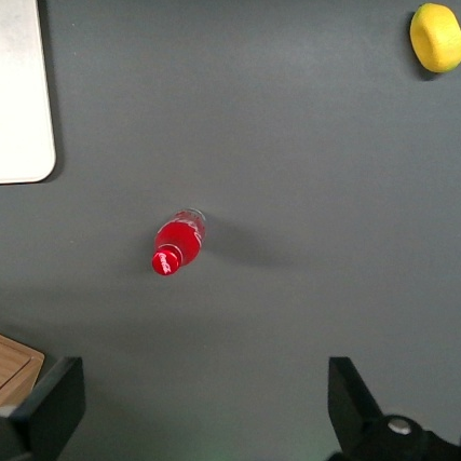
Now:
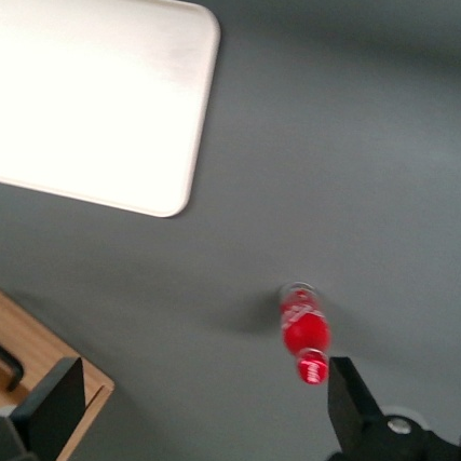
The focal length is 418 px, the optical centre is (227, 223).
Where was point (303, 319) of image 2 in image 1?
[167, 226]
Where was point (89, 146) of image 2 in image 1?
out of view
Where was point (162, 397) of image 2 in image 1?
[94, 357]
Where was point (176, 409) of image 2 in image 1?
[110, 364]
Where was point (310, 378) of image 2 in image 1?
[164, 269]
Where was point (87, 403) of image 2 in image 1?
[13, 374]
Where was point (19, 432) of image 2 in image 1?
on the gripper
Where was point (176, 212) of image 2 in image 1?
[50, 172]
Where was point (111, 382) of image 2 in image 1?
[41, 354]
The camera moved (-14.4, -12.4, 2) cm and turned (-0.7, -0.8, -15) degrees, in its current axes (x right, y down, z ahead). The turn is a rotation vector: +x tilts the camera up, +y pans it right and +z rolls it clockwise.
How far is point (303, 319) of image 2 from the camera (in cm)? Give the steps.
In image 1: (167, 226)
Lens distortion: small
Without the rotation = (167, 226) rotated by (0.7, 0.8, 15) degrees = (175, 206)
Disparity in x = 175 − 303 = -128 px
Pixels from centre = 175 − 227 = -52 px
Depth = (focal length × move right − pixels from centre × move ahead) ÷ disparity = (418 × (-14.4) − (-52) × 2) ÷ (-128) = (-6019.2 − (-104)) ÷ (-128) = -5915.2 ÷ (-128) = 46.2 cm
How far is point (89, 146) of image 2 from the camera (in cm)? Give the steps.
In image 1: out of view, so can't triangulate
Estimated depth ≈ 56.1 cm
